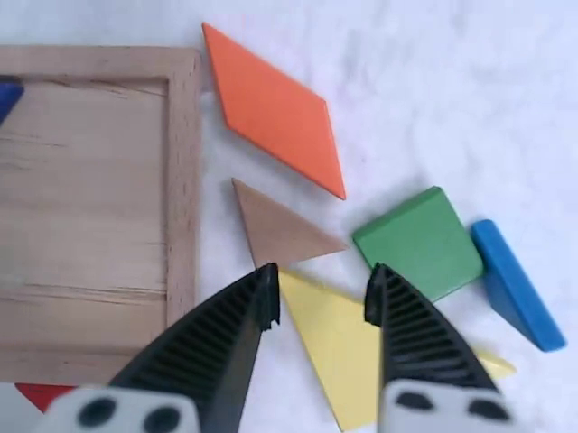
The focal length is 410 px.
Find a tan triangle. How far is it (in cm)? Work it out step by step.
Pixel: (281, 236)
Edges: (257, 266), (290, 210)
Apparent size = √((290 − 257)² + (266 − 210)²) = 65 px
True size ≈ 2.3 cm
Distance = focal length × true size / apparent size = 410 × 2.3 / 65 = 14.5 cm
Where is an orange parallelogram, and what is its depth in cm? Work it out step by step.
Pixel: (275, 108)
Edges: (253, 143), (294, 79)
Apparent size = √((294 − 253)² + (143 − 79)²) = 76 px
True size ≈ 2.5 cm
Distance = focal length × true size / apparent size = 410 × 2.5 / 76 = 13.5 cm
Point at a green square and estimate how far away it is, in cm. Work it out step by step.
Pixel: (420, 242)
Edges: (394, 208), (445, 296)
Apparent size = √((445 − 394)² + (296 − 208)²) = 102 px
True size ≈ 3.6 cm
Distance = focal length × true size / apparent size = 410 × 3.6 / 102 = 14.5 cm
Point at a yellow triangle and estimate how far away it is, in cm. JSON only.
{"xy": [339, 353], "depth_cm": 15.1}
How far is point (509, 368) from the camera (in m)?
0.154
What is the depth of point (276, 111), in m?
0.137
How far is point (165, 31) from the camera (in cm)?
14.1
